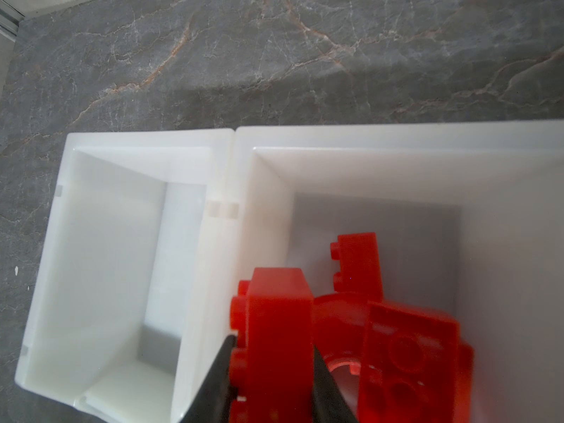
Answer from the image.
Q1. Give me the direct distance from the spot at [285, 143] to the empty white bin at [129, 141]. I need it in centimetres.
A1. around 9 centimetres

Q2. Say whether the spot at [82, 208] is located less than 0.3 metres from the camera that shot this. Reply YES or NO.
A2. YES

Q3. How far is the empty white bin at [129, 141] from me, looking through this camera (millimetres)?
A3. around 124 millimetres

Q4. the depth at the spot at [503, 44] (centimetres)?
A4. around 15 centimetres

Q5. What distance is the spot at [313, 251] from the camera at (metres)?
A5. around 0.16 metres

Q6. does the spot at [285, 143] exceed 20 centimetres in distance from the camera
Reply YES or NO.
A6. NO

